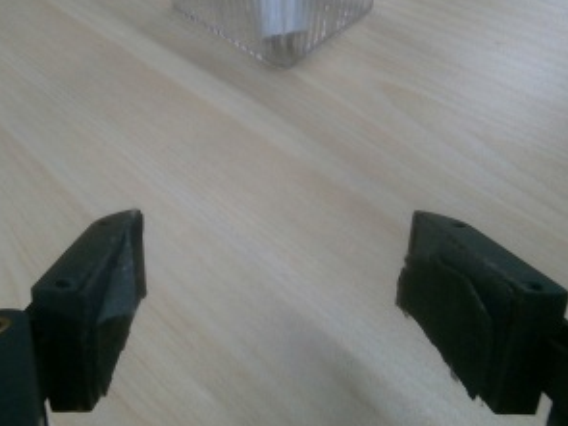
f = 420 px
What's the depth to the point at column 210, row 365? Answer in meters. 0.144
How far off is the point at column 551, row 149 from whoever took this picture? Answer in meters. 0.197
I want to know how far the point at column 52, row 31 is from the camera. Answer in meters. 0.245
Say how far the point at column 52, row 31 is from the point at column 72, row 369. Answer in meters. 0.253
